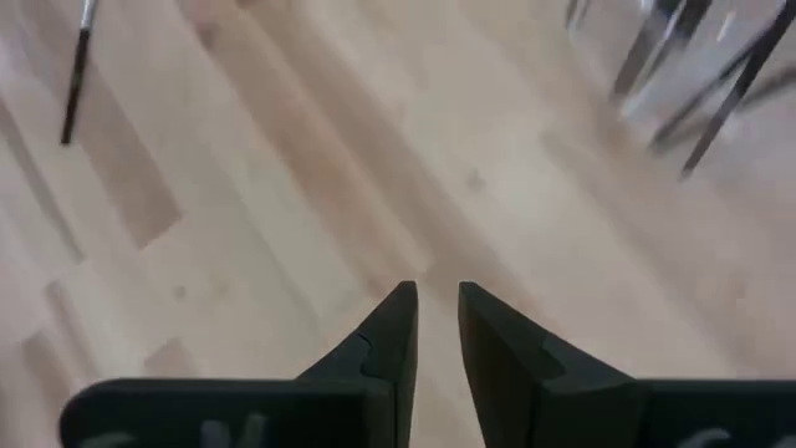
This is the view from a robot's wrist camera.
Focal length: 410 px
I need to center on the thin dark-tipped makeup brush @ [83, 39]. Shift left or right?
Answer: left
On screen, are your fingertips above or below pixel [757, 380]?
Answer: above
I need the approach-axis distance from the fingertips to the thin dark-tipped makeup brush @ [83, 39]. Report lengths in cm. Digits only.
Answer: 29.2
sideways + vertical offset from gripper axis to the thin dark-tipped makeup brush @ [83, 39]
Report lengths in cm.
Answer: 28.8 left, then 8.6 up
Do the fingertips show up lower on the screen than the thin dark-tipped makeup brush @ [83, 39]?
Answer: yes
